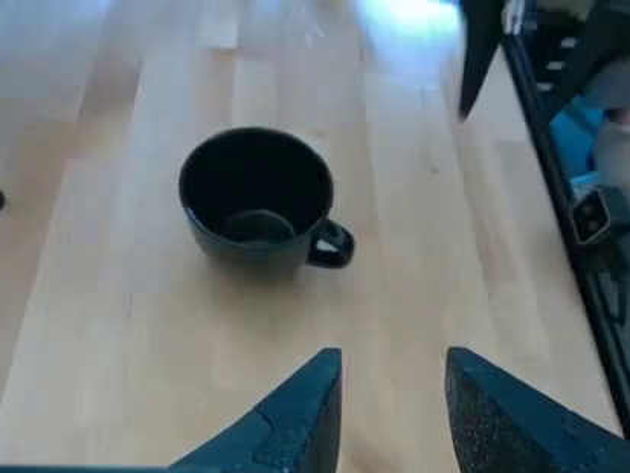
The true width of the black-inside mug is 4.2 inches.
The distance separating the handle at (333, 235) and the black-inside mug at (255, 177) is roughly 3.5 inches.
